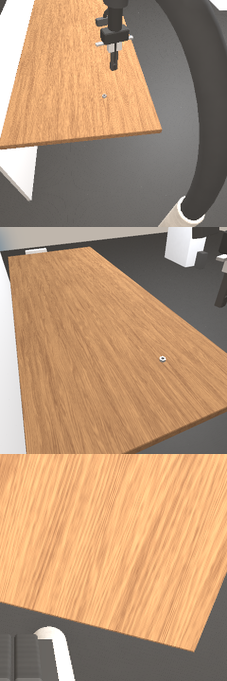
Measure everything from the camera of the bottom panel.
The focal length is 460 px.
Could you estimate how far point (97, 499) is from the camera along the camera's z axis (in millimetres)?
412

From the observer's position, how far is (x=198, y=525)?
439mm

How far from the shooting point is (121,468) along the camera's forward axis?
408 mm

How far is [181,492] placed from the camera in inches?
16.75

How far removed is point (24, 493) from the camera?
397 mm

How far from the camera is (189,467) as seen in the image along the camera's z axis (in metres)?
0.420
